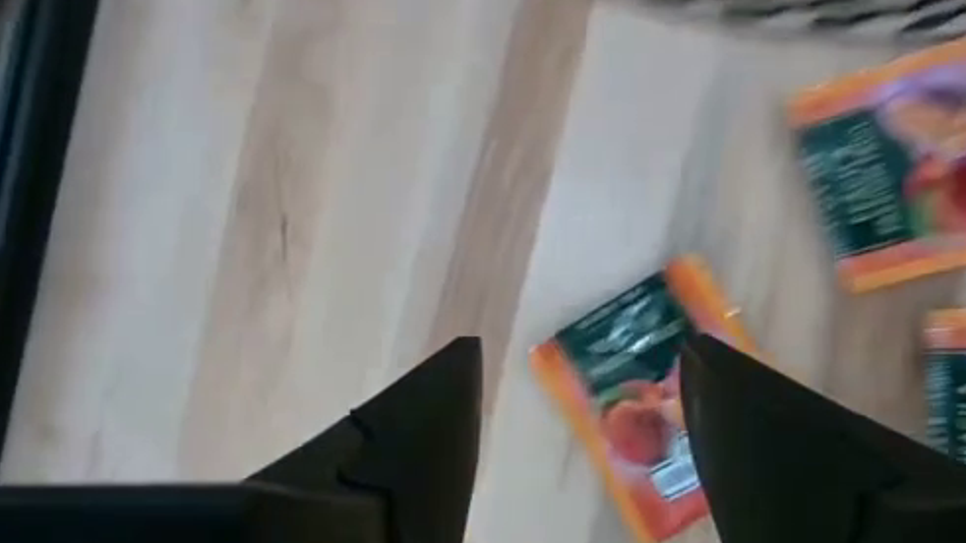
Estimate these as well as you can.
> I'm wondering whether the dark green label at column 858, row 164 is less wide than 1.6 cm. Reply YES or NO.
NO
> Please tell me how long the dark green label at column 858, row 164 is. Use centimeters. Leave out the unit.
4.2
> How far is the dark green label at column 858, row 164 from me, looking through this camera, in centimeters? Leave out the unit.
19.3
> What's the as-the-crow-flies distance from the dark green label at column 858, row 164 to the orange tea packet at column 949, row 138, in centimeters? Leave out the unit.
2.6
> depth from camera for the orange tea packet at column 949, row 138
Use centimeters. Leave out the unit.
18.7
